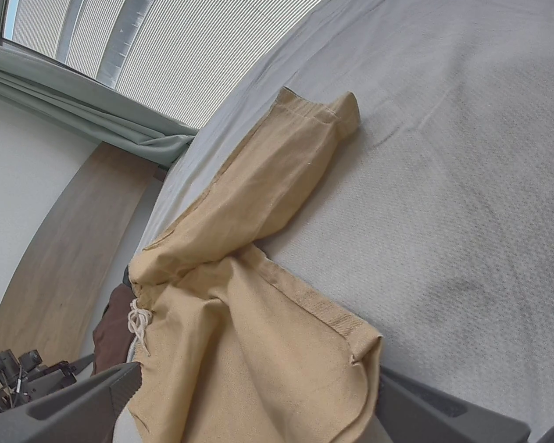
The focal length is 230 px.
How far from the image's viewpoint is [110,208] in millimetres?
987

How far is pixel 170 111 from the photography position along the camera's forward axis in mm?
1132

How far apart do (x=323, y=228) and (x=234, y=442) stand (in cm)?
15.9

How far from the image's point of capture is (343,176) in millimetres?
161

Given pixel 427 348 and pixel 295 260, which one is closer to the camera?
pixel 427 348

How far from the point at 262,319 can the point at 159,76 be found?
51.60 inches

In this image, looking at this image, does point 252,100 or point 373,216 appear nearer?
point 373,216

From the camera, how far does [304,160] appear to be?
0.535ft

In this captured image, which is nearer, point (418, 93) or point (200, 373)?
point (418, 93)

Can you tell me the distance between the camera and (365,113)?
6.88 inches

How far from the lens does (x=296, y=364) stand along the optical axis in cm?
9.7

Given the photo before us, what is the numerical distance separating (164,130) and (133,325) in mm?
1128

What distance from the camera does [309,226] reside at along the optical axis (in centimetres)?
16.5

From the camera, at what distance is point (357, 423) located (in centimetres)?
6.1

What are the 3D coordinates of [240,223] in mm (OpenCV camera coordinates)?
(-30, 1, 186)

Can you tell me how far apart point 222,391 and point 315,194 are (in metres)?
0.169

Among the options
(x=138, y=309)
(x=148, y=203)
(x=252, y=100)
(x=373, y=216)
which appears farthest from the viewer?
(x=148, y=203)

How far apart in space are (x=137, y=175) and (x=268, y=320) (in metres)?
1.370

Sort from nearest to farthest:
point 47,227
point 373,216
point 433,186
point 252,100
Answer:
point 433,186
point 373,216
point 252,100
point 47,227

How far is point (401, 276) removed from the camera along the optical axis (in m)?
0.100

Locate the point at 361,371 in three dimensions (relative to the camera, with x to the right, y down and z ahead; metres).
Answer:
(0.035, 0.056, 0.075)

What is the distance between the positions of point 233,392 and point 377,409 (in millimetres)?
111

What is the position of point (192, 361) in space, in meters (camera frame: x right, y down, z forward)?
(-0.067, 0.112, 0.154)
